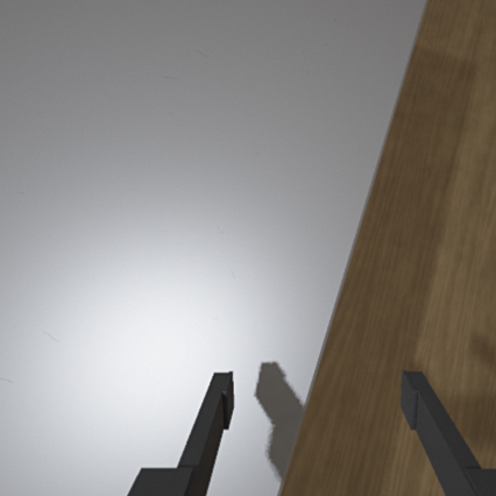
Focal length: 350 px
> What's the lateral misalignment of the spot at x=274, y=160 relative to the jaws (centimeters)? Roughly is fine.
left: 3 centimeters
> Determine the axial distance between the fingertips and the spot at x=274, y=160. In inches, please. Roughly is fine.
4 inches
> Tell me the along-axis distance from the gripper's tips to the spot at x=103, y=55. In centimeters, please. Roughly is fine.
15 centimeters
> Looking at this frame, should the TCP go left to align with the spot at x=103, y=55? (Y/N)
Y
